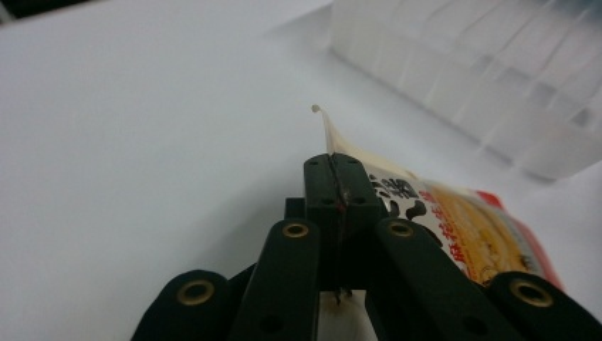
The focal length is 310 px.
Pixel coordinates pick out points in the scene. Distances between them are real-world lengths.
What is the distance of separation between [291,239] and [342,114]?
17.9 cm

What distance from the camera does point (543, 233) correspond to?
0.190 metres

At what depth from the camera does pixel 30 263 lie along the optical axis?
151 millimetres

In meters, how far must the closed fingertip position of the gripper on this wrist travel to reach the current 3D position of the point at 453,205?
0.063

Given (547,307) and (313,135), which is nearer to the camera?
(547,307)

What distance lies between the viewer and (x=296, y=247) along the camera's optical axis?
6.7 cm

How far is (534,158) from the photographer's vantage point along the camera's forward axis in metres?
0.204

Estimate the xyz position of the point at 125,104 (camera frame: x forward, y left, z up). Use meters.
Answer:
(0.219, 0.125, 0.047)

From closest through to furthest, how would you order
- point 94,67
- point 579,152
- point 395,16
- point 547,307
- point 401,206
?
point 547,307, point 401,206, point 579,152, point 395,16, point 94,67

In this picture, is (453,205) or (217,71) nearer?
(453,205)

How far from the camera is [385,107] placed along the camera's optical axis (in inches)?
9.60

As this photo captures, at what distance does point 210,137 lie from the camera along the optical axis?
0.687 feet

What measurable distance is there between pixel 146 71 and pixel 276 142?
124 millimetres

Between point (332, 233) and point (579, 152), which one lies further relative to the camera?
point (579, 152)

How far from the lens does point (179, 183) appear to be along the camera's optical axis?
186 millimetres

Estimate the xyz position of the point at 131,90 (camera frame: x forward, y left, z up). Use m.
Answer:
(0.228, 0.126, 0.060)

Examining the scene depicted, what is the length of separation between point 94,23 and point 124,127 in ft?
0.450

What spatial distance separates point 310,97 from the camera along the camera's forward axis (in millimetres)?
242

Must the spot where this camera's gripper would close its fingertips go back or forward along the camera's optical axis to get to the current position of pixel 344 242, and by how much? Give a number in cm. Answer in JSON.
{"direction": "back", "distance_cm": 3.1}

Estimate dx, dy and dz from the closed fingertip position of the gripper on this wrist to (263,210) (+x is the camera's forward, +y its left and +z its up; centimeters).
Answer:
(6.7, 3.2, -1.6)

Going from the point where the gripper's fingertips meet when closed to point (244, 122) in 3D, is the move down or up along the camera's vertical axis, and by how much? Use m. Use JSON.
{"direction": "up", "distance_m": 0.042}

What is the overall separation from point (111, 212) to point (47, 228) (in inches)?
1.21

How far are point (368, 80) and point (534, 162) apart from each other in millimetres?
135

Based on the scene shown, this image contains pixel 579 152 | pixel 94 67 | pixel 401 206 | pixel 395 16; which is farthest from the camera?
pixel 94 67

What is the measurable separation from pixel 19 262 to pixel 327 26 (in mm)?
295

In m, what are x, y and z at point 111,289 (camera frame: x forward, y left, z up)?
(0.148, 0.092, -0.057)

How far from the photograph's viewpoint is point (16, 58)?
235 mm
